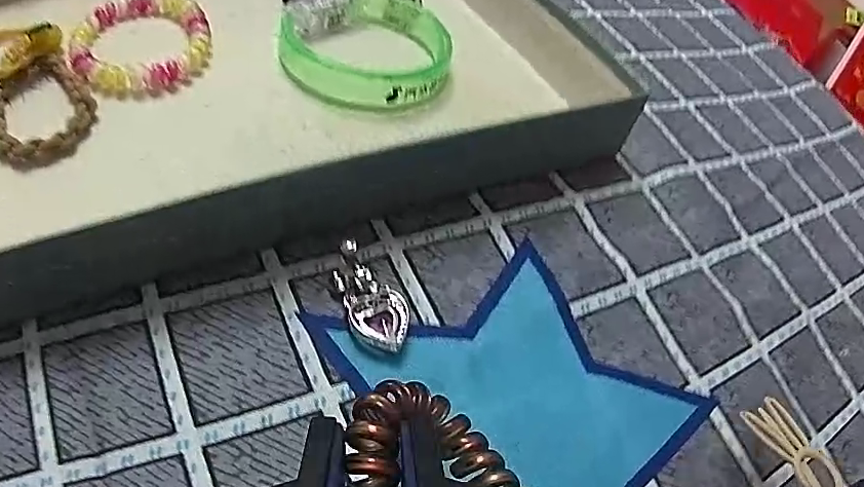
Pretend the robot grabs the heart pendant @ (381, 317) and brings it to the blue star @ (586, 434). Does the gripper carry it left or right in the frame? right
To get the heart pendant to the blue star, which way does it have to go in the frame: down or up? down
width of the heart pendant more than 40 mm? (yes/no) No
